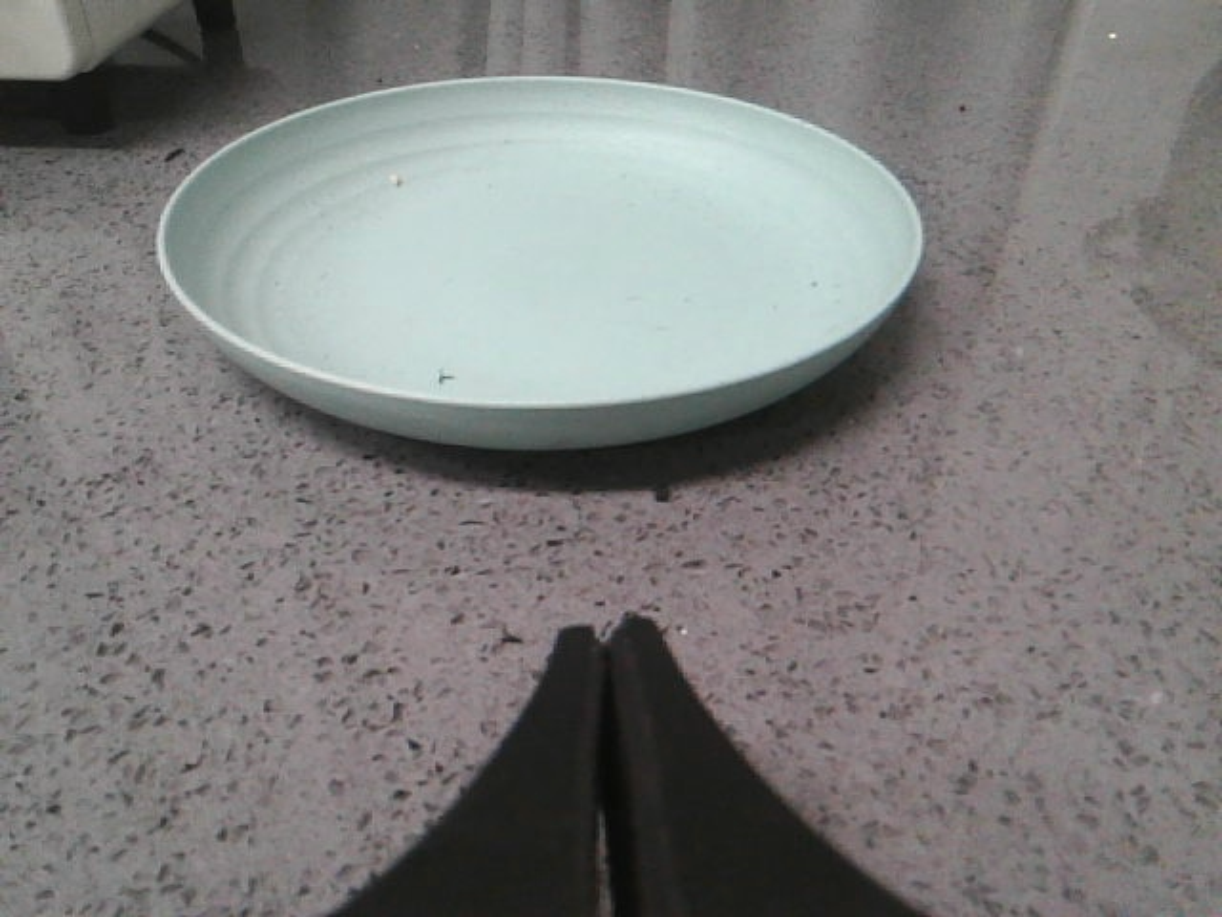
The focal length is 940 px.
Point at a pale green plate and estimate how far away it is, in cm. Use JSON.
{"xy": [533, 256], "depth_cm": 28.3}
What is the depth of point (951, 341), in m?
0.257
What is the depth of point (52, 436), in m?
0.213
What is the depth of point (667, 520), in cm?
19.7
